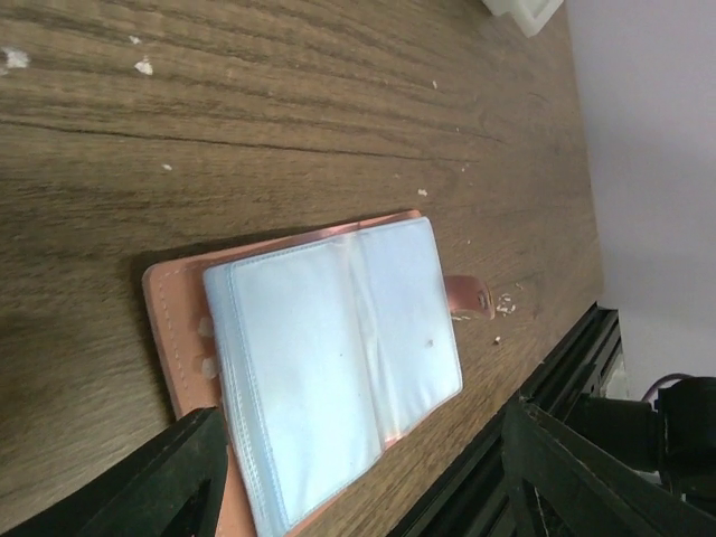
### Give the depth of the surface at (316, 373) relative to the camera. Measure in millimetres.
161

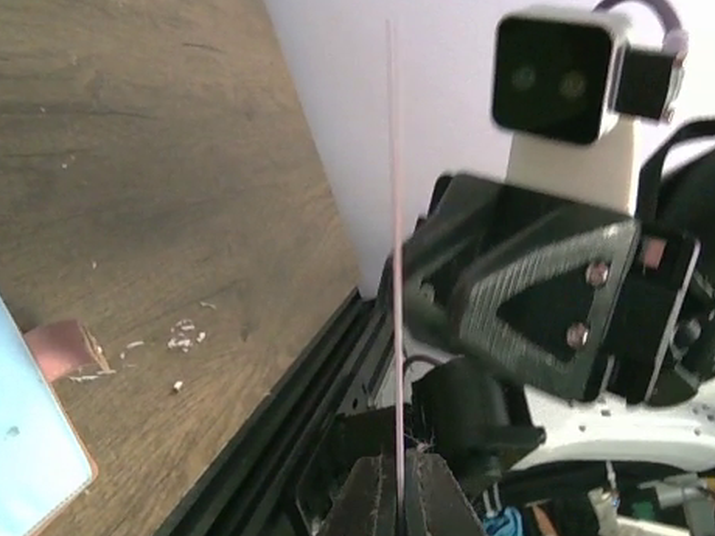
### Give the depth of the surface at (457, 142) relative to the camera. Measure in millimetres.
708

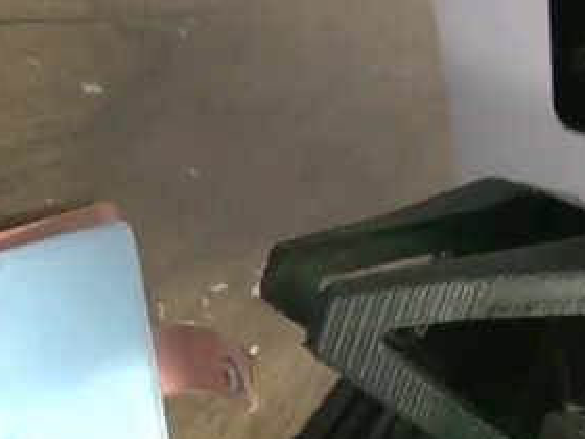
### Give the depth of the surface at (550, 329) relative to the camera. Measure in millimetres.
195

